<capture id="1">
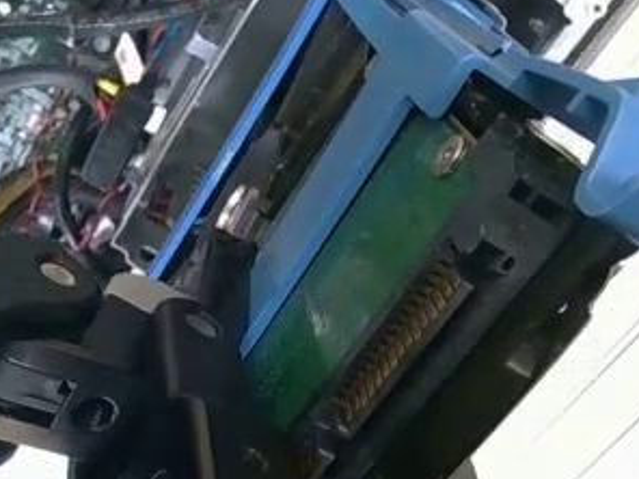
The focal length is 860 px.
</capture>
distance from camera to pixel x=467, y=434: 11.0 cm
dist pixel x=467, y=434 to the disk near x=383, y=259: 2.5 cm
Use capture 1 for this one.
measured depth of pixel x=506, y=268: 10.4 cm
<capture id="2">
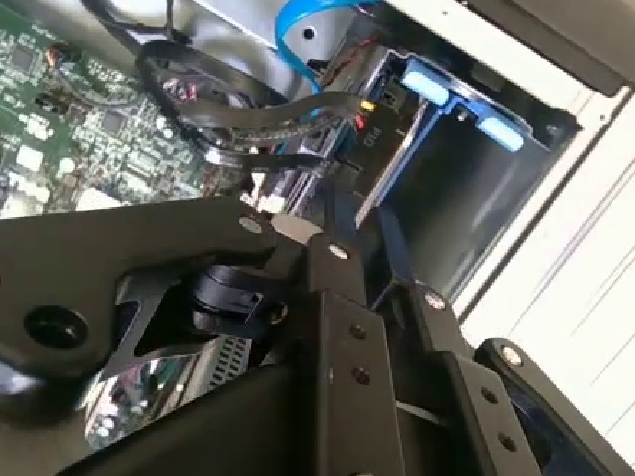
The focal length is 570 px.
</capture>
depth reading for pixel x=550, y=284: 39.1 cm
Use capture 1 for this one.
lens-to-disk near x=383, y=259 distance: 11.5 cm
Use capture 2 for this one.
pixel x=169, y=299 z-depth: 10.8 cm
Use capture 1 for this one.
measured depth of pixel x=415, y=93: 12.3 cm
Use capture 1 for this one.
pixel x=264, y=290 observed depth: 13.9 cm
